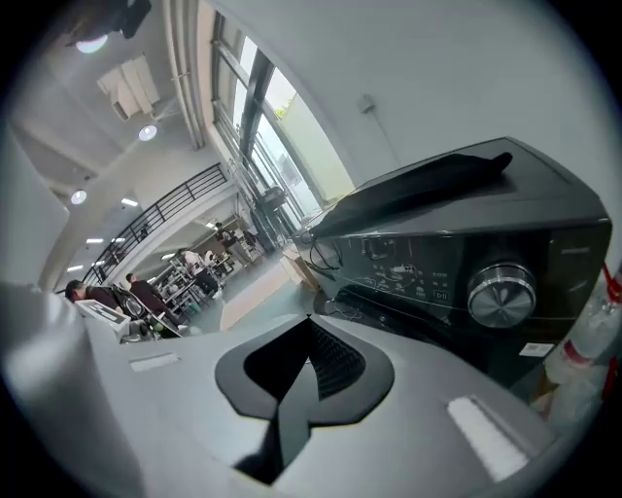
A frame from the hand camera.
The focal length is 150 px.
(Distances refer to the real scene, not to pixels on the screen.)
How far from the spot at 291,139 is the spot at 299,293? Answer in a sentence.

The vector from the spot at 299,293 to the spot at 291,139 has a length of 1.94 metres.

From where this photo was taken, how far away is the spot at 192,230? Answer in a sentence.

The spot at 192,230 appears at a camera distance of 4.14 metres.

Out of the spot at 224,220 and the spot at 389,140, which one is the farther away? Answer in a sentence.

Given the spot at 224,220 and the spot at 389,140, the farther one from the lens is the spot at 224,220.

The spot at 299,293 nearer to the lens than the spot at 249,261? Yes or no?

Yes.

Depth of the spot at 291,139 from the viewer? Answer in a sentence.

The spot at 291,139 appears at a camera distance of 1.66 metres.

